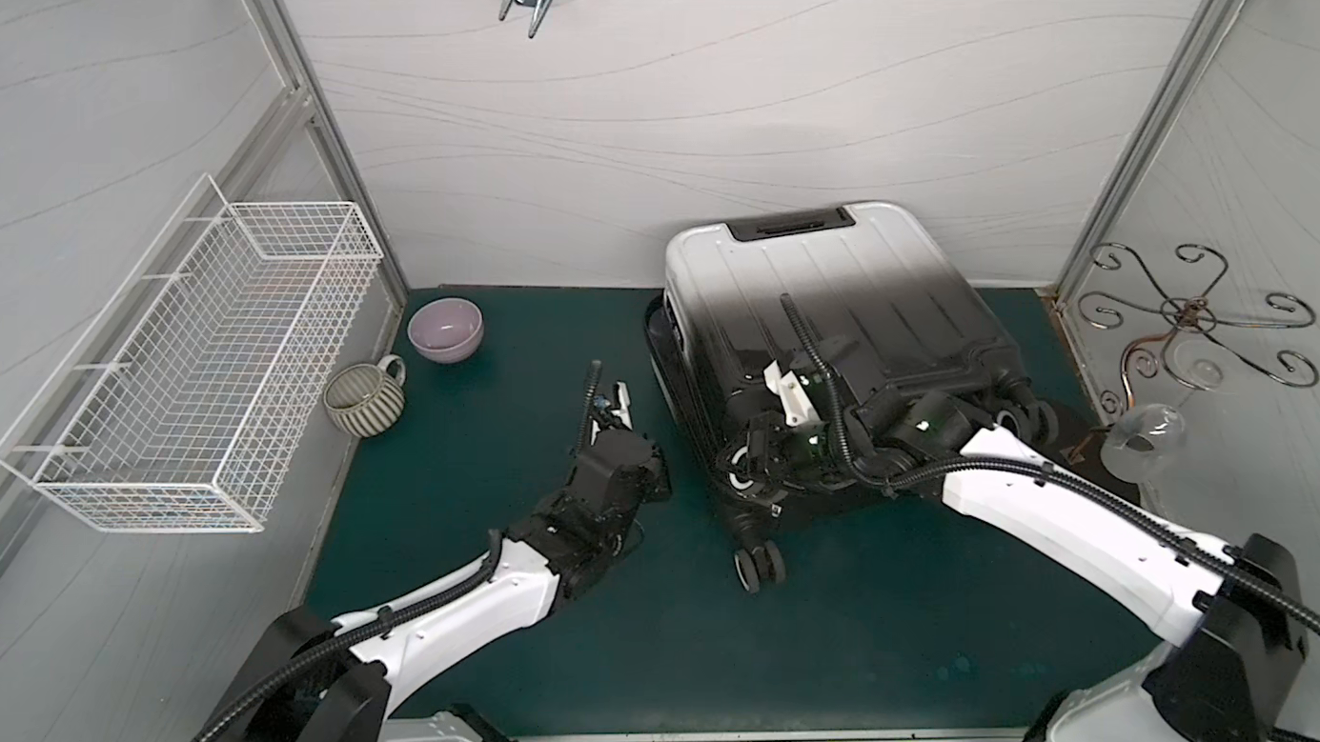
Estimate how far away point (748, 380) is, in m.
0.797
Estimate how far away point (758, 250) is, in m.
0.990
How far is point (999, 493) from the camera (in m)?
0.515
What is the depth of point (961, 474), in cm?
52.8
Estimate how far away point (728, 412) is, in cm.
77.1
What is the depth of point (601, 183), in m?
1.092
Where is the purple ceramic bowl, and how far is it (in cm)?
(443, 330), 114.0 cm
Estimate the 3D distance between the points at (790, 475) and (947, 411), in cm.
17.5
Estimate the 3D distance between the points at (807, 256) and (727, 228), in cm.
12.8
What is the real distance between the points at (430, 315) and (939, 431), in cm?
85.4
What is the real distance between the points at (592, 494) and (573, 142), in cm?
60.6
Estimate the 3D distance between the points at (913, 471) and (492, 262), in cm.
89.6
